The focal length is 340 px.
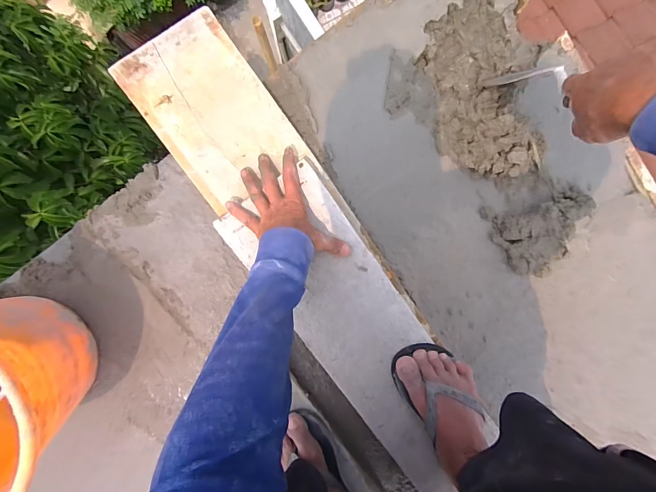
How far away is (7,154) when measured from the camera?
1.880 metres

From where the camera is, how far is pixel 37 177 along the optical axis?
204.6cm

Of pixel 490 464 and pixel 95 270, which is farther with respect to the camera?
pixel 95 270

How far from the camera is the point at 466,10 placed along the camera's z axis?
0.543 m

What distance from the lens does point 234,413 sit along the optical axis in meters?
0.266

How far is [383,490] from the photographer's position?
24.26 inches

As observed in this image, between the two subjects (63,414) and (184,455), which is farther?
(63,414)

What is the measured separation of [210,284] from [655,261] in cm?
75.0

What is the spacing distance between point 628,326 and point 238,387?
66.1 centimetres

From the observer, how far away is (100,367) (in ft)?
1.885

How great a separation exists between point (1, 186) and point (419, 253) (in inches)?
91.58

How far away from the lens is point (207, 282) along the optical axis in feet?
1.840

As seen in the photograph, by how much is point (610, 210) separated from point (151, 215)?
0.757m

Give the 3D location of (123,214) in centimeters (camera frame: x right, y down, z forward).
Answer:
(-32.9, -5.0, 54.0)

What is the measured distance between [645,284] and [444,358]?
379 mm

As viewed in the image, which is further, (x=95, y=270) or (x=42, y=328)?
(x=95, y=270)

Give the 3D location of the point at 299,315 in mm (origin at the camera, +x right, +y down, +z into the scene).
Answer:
(-45, 108, 530)

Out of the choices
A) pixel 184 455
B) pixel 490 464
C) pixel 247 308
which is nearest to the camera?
pixel 184 455

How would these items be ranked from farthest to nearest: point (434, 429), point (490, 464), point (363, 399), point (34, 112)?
point (34, 112) → point (363, 399) → point (434, 429) → point (490, 464)

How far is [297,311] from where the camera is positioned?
1.733 ft

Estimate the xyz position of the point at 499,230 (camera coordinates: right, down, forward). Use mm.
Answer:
(281, -25, 564)

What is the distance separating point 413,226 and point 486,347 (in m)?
0.245

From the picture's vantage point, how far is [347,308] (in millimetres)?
538
